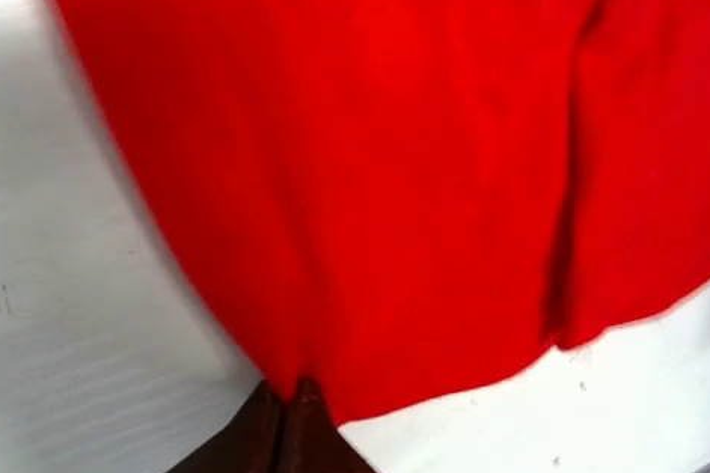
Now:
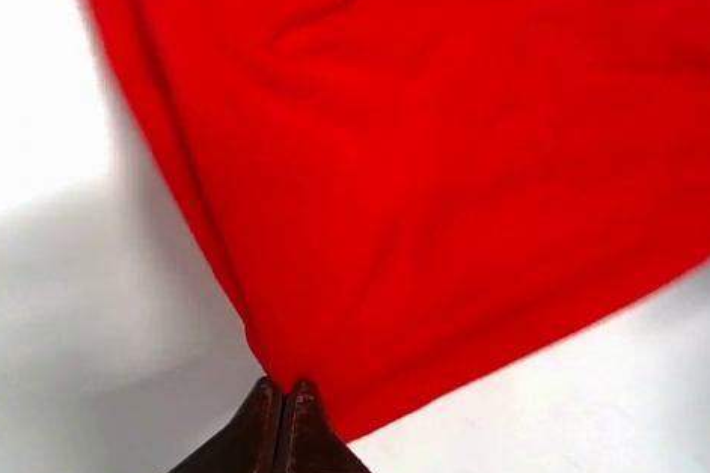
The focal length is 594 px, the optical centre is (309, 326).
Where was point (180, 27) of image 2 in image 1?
out of view
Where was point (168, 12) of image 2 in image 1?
out of view
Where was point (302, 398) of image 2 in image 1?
on the gripper
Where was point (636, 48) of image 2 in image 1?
out of view
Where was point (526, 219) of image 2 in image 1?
out of view
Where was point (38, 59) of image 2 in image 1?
out of view
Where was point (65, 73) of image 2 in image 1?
out of view
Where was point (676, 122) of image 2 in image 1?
out of view
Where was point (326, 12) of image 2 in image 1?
out of view
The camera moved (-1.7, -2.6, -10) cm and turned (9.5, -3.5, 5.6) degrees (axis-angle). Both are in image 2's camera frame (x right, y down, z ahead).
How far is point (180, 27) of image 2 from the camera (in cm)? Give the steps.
Same point in image 1: out of view, so can't triangulate
Depth by eye ≈ 15.6 cm
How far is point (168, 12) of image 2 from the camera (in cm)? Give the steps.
Same point in image 1: out of view, so can't triangulate
Depth by eye ≈ 15.4 cm
